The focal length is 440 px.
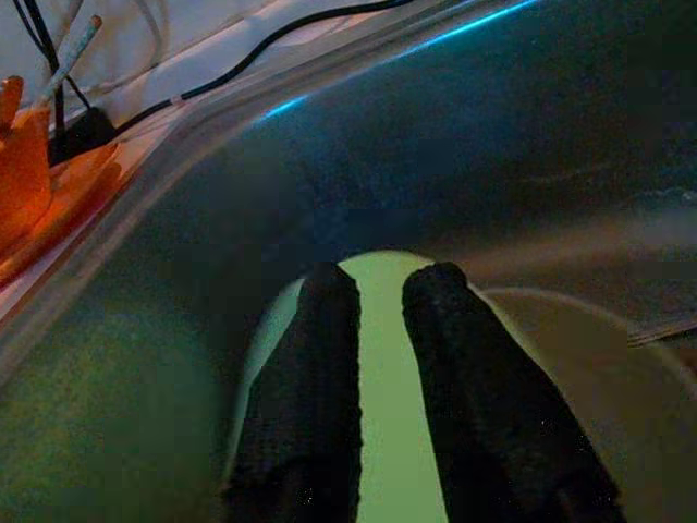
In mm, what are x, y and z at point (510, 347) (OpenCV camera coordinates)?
(26, 14, 69)

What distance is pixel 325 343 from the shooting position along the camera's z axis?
0.071m

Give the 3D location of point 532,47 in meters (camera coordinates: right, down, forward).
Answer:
(0.098, -0.113, 0.230)

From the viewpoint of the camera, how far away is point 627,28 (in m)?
0.214

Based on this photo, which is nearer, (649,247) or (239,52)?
(649,247)

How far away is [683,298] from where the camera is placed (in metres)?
0.260

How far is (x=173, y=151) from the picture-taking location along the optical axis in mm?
309

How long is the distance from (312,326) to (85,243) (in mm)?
237

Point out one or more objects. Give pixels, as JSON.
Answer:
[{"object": "green plate", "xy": [381, 372]}]

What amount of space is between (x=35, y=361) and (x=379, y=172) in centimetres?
22.4

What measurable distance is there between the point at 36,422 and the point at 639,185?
0.355m

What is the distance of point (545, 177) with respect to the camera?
0.919 feet

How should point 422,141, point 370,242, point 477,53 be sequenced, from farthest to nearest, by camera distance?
point 370,242
point 422,141
point 477,53

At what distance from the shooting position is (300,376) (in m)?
0.064

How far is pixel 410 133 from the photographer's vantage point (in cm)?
27.7

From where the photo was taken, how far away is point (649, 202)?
275 mm

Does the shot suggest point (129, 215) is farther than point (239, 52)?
No
